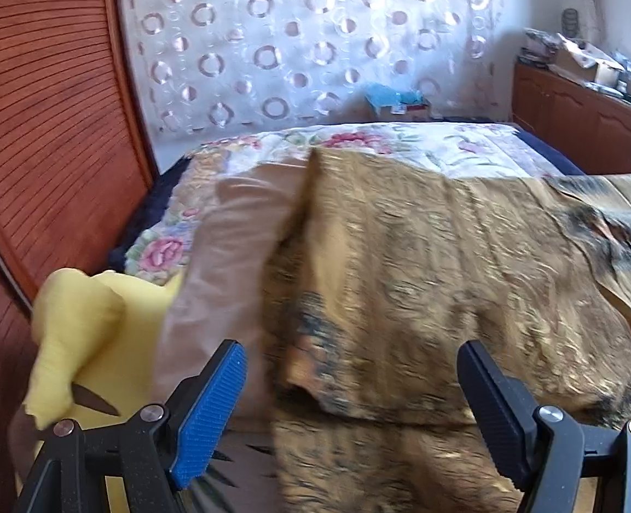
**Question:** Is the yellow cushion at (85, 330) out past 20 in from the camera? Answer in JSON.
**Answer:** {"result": false}

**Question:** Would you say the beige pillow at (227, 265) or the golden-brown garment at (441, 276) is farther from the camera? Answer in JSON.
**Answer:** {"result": "beige pillow"}

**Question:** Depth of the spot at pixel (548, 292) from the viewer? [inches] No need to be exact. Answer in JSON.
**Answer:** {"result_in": 7}

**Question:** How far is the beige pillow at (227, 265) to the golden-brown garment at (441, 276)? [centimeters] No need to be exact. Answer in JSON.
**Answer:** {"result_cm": 14}

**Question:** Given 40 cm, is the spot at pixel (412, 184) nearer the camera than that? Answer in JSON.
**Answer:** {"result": true}

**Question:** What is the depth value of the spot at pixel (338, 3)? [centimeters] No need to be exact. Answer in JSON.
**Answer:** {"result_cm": 142}

